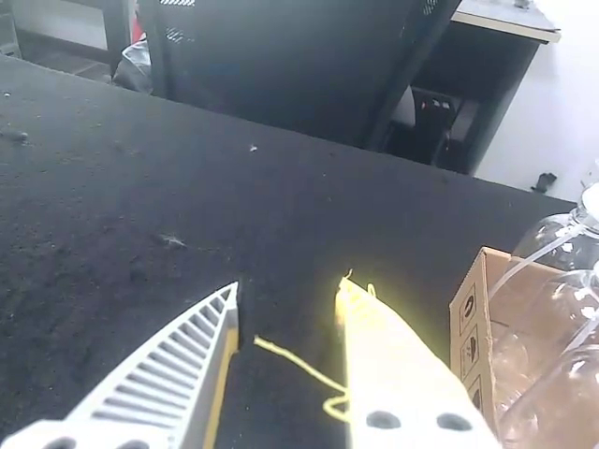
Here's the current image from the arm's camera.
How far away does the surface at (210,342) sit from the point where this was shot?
~98mm
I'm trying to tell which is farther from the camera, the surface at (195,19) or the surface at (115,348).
the surface at (195,19)
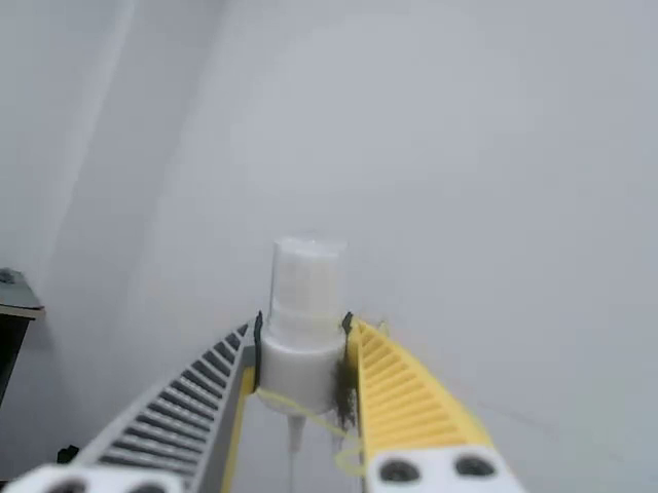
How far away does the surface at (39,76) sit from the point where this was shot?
~907mm
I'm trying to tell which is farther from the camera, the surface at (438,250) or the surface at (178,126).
the surface at (178,126)
